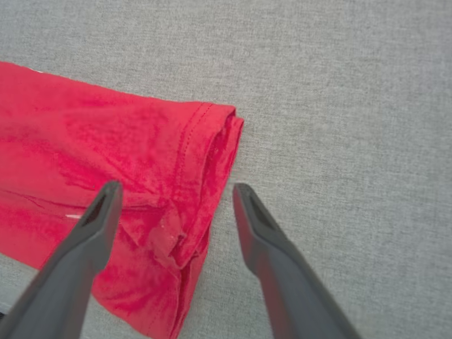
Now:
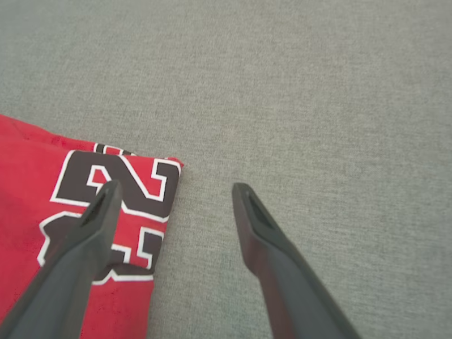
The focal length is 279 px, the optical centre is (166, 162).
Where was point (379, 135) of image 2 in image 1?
[277, 16]
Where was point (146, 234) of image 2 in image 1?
moved
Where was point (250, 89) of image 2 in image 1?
out of view
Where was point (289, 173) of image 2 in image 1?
[181, 61]
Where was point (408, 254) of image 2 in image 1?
[277, 132]
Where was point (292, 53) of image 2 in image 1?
out of view
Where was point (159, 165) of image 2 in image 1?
moved
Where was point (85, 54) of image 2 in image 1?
out of view
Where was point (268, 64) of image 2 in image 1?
out of view
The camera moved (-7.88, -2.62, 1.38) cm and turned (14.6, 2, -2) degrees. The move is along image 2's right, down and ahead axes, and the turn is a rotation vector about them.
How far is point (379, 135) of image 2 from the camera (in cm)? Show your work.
In image 1: (277, 16)
Lens distortion: small
Corrected for the turn = (277, 16) rotated by (-14.6, -2, 2) degrees = (260, 102)
Parallax in x = 260 - 379 = -119 px
Pixels from centre = 260 - 166 = 94 px
Depth = (focal length * move right - pixels from centre * move ahead) / parallax = (279 * (-7.88) - 94 * 1.38) / (-119) = (-2198.52 - 129.72) / (-119) = -2328.24 / (-119) = 19.6 cm
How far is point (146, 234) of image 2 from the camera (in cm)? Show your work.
In image 1: it moved, so can't triangulate
Depth by eye ≈ 16.4 cm
